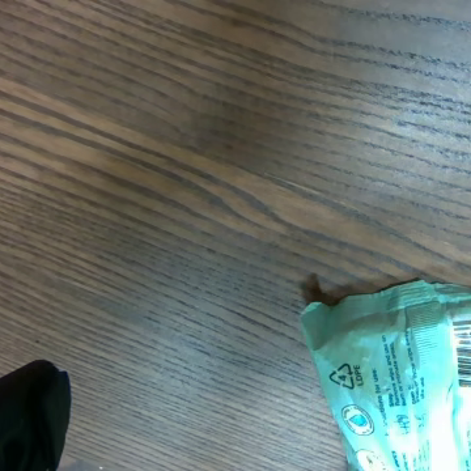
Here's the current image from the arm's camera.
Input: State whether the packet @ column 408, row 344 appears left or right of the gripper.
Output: right
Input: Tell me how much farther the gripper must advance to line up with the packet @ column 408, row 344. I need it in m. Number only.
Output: 0.048
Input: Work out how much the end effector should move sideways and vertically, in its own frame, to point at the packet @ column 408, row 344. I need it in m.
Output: 0.052 to the right and 0.029 down
